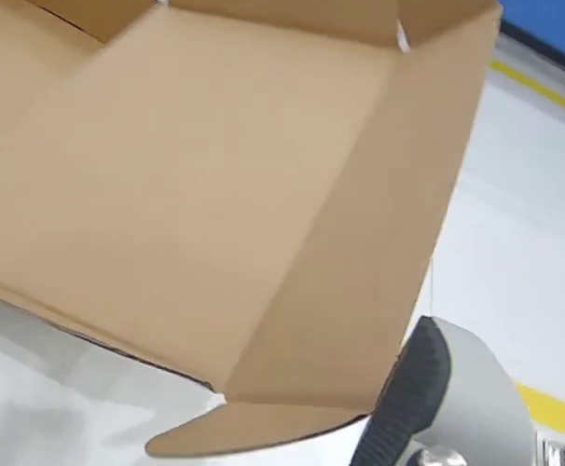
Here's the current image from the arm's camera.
the surface at (463, 267) to the surface at (431, 397) dist ... 131.4 cm
the surface at (392, 418) depth estimate ... 9.0 cm
viewer distance to the surface at (463, 267) ... 131.6 cm
the surface at (431, 397) depth (from camera) ... 8.4 cm
nearest pick (the surface at (8, 421), the surface at (138, 88)) ... the surface at (8, 421)
dist the surface at (392, 418) to the surface at (258, 453) ... 22.5 cm
